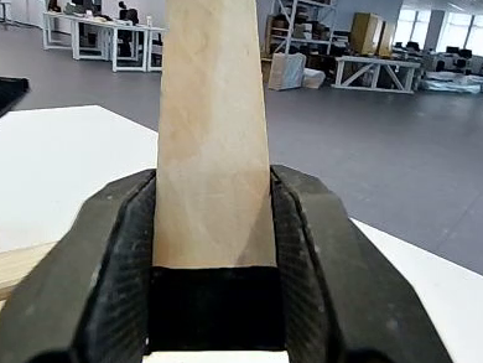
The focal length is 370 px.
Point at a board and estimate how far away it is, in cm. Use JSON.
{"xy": [212, 221], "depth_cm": 9.0}
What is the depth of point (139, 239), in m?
0.079
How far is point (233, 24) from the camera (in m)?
0.108
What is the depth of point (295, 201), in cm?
7.5
